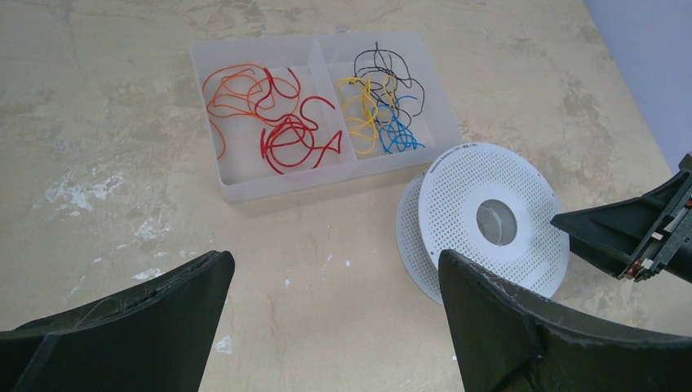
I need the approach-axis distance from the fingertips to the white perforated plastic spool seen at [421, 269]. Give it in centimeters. Roughly 14.3 centimetres ahead of the tips.
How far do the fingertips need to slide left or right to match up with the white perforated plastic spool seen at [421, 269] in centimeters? Around 9.3 centimetres to the right.
